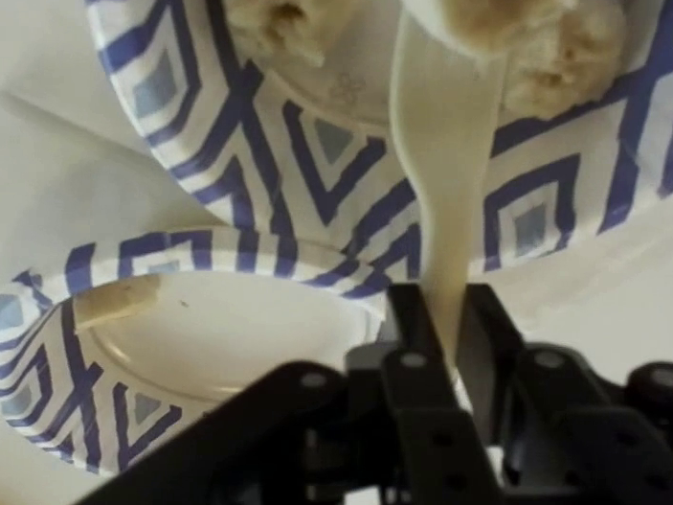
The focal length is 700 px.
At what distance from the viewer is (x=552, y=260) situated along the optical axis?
0.799 ft

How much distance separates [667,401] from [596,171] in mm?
82

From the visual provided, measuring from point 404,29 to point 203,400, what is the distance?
0.579ft

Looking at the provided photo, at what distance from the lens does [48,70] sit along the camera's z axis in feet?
0.576

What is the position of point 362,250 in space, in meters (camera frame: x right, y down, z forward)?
(0.007, 0.000, 0.183)

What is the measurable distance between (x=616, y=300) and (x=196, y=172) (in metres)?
0.175

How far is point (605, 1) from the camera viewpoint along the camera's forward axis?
163mm

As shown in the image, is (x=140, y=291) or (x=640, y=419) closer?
(x=640, y=419)

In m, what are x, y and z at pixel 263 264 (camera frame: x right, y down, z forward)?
(-0.018, 0.003, 0.176)

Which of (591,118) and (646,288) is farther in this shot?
(646,288)

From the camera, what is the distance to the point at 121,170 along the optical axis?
200mm

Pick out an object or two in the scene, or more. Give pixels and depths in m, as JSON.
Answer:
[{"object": "fuller plate", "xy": [305, 176], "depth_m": 0.181}]

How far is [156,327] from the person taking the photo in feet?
0.817

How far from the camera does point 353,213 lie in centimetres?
18.5

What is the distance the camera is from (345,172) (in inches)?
7.40

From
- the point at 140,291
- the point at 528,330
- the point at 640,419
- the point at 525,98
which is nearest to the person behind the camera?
the point at 640,419

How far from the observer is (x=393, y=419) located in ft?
0.338

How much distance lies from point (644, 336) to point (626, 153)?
12.8 cm
